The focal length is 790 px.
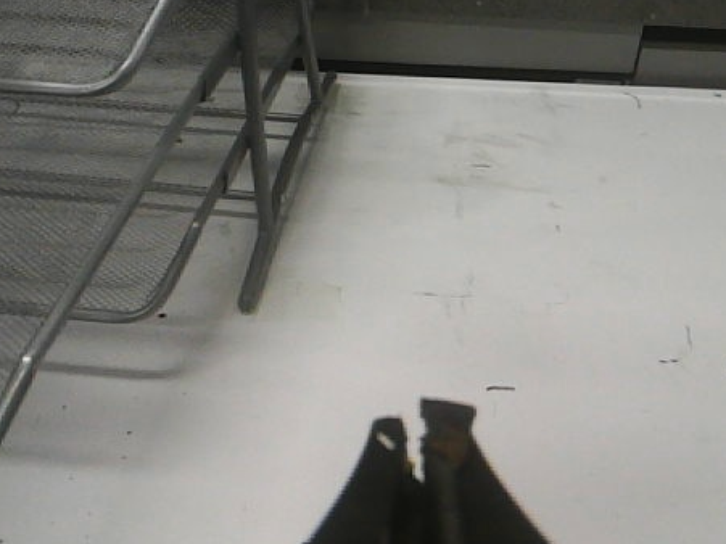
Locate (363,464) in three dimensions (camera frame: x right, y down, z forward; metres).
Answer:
(0.000, 0.023, 0.097)

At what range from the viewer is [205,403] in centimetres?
41.8

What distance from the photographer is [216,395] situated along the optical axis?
422 mm

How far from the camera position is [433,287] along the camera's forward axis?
1.572 ft

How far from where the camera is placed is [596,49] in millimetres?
638

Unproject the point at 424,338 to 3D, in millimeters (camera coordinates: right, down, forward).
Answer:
(35, 38, 448)

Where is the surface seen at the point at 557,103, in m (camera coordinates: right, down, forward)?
(0.158, -0.136, 0.632)

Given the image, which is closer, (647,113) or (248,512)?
(248,512)

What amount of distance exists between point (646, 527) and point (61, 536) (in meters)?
0.260

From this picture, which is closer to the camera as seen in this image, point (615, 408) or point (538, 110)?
point (615, 408)

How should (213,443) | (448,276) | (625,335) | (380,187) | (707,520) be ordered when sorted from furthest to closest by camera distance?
1. (380,187)
2. (448,276)
3. (625,335)
4. (213,443)
5. (707,520)

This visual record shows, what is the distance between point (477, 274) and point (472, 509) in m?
0.407

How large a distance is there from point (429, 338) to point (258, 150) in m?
0.149

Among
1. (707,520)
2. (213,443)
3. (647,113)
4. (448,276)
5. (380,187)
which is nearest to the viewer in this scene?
(707,520)

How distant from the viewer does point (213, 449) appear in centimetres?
39.7

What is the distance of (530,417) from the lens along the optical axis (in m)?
0.403

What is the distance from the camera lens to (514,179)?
559 mm

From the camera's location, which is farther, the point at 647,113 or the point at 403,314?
the point at 647,113

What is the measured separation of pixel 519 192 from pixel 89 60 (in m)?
0.297

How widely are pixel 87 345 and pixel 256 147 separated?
14.6 centimetres

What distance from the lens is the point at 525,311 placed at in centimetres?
46.1

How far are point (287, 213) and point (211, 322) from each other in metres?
0.108

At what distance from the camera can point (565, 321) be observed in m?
0.453
